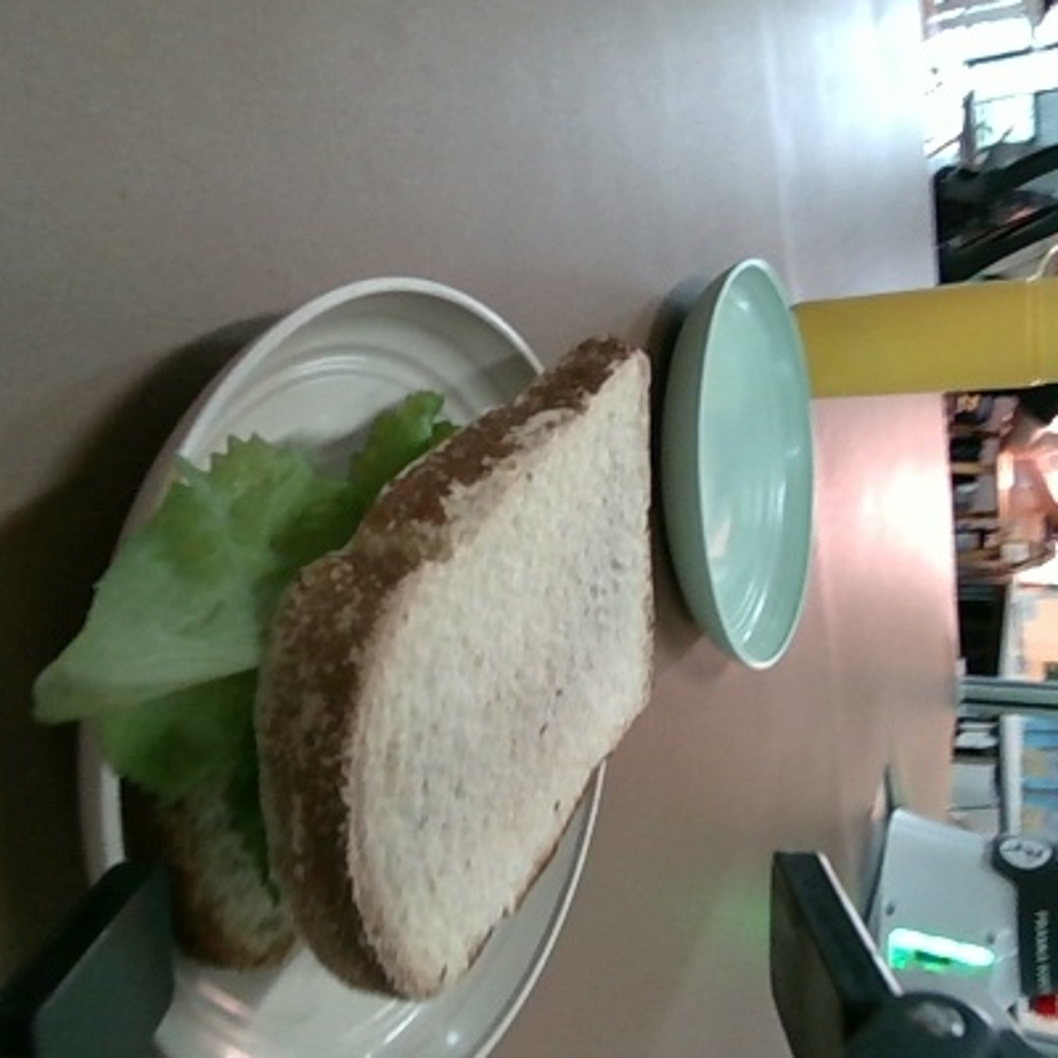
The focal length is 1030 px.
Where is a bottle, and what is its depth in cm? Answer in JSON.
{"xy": [1014, 334], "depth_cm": 59.4}
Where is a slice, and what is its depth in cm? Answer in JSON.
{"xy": [461, 659], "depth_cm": 19.3}
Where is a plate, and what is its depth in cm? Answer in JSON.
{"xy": [273, 1043], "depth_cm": 21.9}
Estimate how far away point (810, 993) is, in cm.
12.6
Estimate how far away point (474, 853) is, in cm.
20.1
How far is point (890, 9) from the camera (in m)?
1.114
